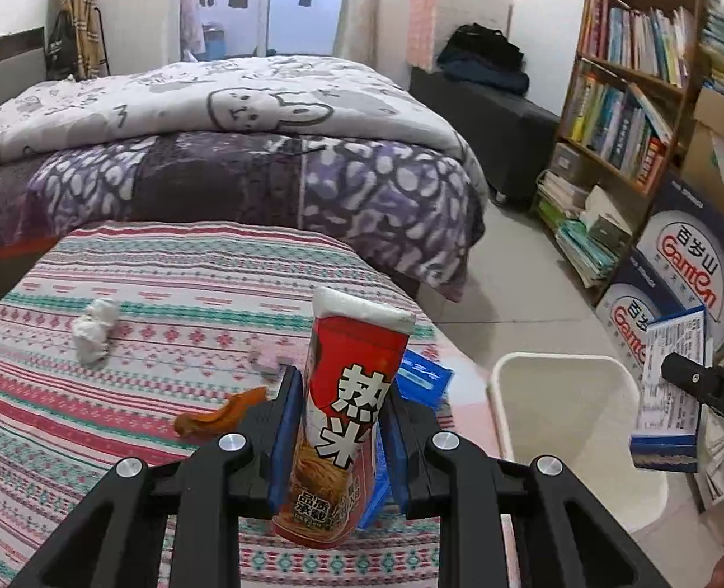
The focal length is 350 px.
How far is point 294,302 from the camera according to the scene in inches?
14.03

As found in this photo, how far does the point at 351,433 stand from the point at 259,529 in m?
0.17

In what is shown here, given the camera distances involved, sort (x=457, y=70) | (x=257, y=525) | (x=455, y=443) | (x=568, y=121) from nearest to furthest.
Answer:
1. (x=455, y=443)
2. (x=257, y=525)
3. (x=568, y=121)
4. (x=457, y=70)

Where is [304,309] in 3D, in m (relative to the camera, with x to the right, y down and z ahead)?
(-0.059, 0.015, 0.349)

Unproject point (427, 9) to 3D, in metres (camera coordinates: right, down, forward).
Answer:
(0.411, -1.623, 1.453)

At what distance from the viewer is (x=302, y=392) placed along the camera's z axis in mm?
107

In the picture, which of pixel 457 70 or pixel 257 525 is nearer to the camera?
pixel 257 525

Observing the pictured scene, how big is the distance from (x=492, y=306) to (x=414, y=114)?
48.6 centimetres

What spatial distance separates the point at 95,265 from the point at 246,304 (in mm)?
230

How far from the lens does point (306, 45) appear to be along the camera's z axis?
1.96 metres

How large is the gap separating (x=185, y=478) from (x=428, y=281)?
45.9cm

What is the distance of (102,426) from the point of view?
21.9 cm

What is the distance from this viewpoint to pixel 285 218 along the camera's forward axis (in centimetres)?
47.8

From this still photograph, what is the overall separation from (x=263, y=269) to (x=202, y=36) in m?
2.59

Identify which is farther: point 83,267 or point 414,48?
point 414,48

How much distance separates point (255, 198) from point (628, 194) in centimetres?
101.8

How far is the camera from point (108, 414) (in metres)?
0.23

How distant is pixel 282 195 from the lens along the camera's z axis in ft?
1.52

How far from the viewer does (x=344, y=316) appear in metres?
0.09

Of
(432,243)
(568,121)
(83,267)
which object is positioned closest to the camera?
(83,267)

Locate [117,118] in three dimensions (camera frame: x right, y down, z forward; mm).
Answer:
(-433, -319, 444)

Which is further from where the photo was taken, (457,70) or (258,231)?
(457,70)

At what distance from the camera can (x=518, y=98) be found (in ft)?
4.22
